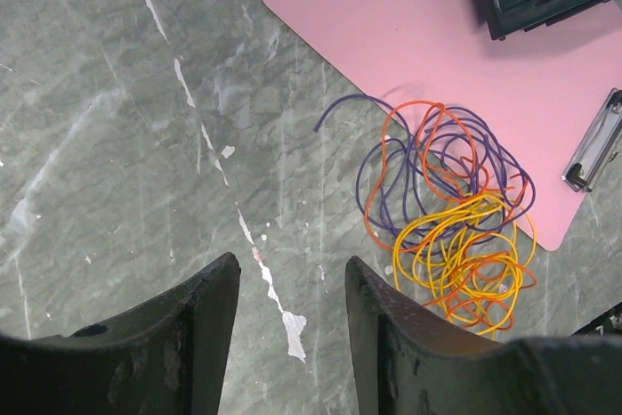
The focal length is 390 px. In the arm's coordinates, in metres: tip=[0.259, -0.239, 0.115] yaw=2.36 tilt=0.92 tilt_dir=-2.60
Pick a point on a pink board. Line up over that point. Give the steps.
Pink board: at (411, 48)
Spot straight below the gripper: (247, 241)
Gap right in the image ≈ 0.116 m
Gap up in the image ≈ 0.140 m
Image right, in the arm's axes = (cos(yaw), sin(yaw)) = (cos(2.36), sin(2.36)) = (-0.710, 0.704)
Image up, in the arm's axes = (-sin(yaw), cos(yaw)) = (-0.704, -0.710)
Move = gap right × image right + gap up × image up = 0.116 × (-0.710, 0.704) + 0.140 × (-0.704, -0.710) = (-0.181, -0.018) m
Goal = tip + move = (0.259, -0.239) + (-0.181, -0.018) = (0.078, -0.257) m
Length of the move = √((-0.181)² + (-0.018)²) = 0.182 m
Lined up to begin with (within 0.02 m)? 0.182 ≥ 0.02, so no
